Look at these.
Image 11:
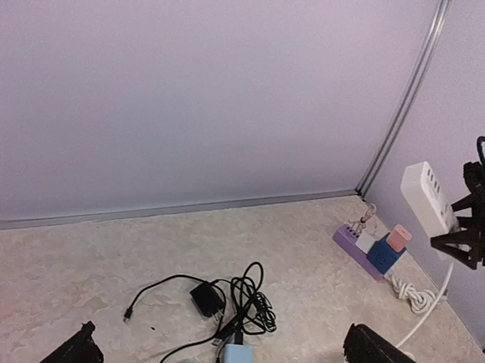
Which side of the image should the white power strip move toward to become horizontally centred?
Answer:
Left.
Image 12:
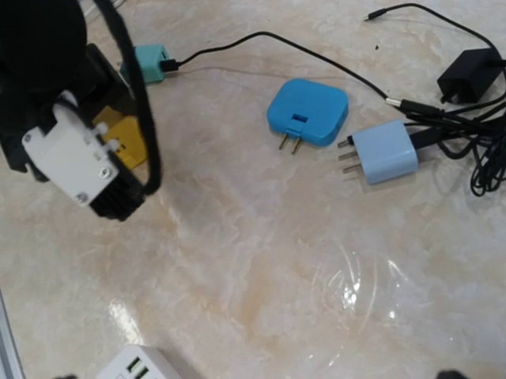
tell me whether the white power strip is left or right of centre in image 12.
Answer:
Left.
